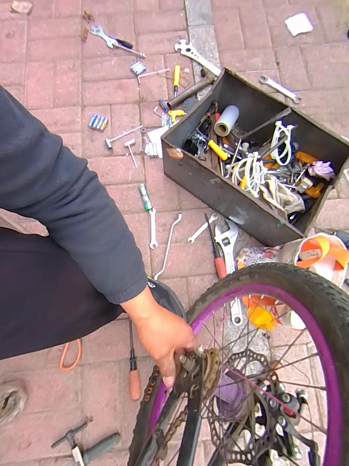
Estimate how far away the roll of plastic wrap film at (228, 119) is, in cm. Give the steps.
Opposite edges: (236, 106), (217, 135)
True size across the line of sight ≈ 10.6 cm
Size in the image = √((236 − 217)² + (135 − 106)²) = 35 px
Focal length ≈ 210 px
Depth = focal length × true size ÷ size in the image = 210 × 10.6 ÷ 35 = 63.6 cm
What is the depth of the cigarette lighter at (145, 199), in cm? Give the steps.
Opposite edges: (140, 184), (149, 211)
True size across the line of sight ≈ 8.9 cm
Size in the image = √((149 − 140)² + (211 − 184)²) = 28 px
Depth = focal length × true size ÷ size in the image = 210 × 8.9 ÷ 28 = 66.8 cm
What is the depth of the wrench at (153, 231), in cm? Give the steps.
Opposite edges: (153, 208), (154, 248)
True size across the line of sight ≈ 12.3 cm
Size in the image = √((154 − 153)² + (248 − 208)²) = 40 px
Depth = focal length × true size ÷ size in the image = 210 × 12.3 ÷ 40 = 64.6 cm
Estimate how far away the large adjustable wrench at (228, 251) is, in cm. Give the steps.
Opposite edges: (226, 219), (232, 323)
True size across the line of sight ≈ 29.6 cm
Size in the image = √((232 − 226)² + (323 − 219)²) = 104 px
Depth = focal length × true size ÷ size in the image = 210 × 29.6 ÷ 104 = 59.8 cm
